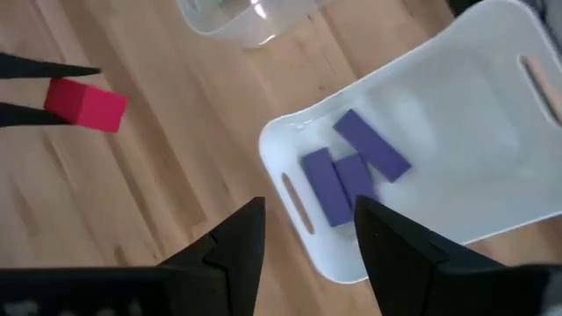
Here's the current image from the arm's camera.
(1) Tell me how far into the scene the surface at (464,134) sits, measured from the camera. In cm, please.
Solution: Around 24.9 centimetres
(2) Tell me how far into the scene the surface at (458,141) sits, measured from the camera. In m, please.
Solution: Around 0.250 metres
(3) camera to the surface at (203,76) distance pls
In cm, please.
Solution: Around 31.7 centimetres
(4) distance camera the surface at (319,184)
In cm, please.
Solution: Around 27.6 centimetres
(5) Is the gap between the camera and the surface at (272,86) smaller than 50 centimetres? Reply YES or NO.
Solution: YES
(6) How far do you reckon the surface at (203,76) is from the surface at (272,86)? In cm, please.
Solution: Around 8.3 centimetres
